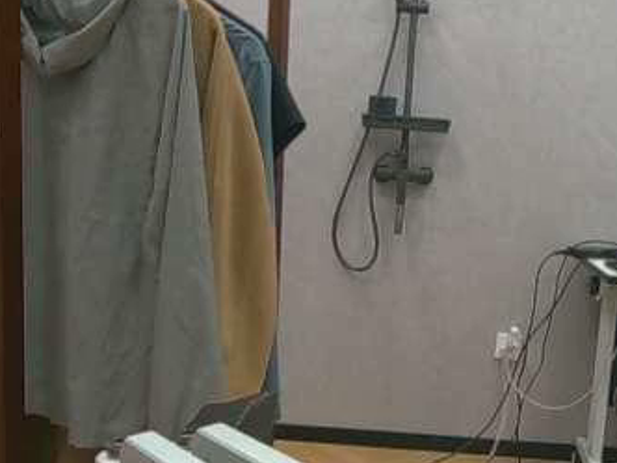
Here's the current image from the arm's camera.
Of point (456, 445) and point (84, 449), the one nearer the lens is point (84, 449).
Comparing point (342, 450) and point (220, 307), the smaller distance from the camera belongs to point (220, 307).
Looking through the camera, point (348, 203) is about 2.27 m away.
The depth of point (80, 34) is 0.91 m.
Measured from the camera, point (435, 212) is 2.24 m away.
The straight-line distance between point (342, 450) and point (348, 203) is 0.85 m.
